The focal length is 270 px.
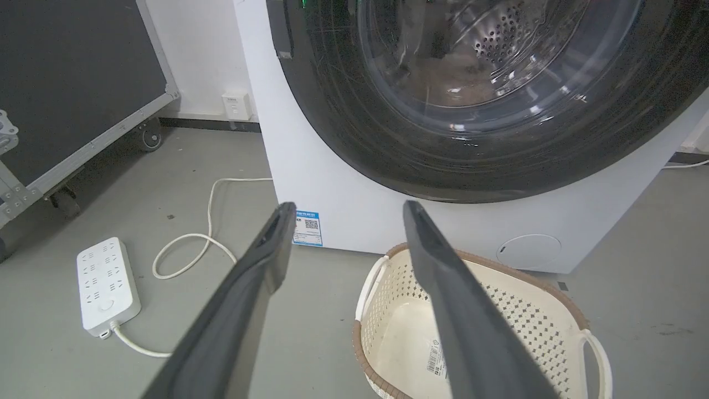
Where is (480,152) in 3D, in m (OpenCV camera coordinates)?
(0.176, -0.056, 0.374)

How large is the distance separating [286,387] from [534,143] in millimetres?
529

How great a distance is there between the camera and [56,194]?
0.69m

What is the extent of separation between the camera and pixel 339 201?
1.682 feet

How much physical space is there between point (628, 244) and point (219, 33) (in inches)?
52.63

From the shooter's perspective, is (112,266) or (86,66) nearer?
(112,266)

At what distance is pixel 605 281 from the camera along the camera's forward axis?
1.889 feet

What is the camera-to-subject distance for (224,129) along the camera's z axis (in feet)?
3.71

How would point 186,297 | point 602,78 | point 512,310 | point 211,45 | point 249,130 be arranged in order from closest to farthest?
1. point 602,78
2. point 512,310
3. point 186,297
4. point 211,45
5. point 249,130

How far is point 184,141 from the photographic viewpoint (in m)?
1.08

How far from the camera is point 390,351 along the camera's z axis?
0.47 metres

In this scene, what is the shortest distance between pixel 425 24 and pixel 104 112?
3.046ft

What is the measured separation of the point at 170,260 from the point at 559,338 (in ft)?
2.57

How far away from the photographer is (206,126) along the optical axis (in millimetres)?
1130

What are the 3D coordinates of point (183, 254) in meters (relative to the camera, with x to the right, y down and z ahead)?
(-0.415, 0.149, 0.651)

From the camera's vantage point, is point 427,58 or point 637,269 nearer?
point 427,58

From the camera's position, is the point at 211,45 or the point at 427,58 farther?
the point at 211,45

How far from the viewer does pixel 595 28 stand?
30.9 cm

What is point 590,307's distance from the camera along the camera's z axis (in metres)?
0.53

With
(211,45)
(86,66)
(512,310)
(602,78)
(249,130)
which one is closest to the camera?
(602,78)

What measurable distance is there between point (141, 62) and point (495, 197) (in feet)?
3.67

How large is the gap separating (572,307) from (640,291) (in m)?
0.36

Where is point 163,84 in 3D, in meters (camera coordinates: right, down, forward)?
(-0.700, -0.402, 0.973)
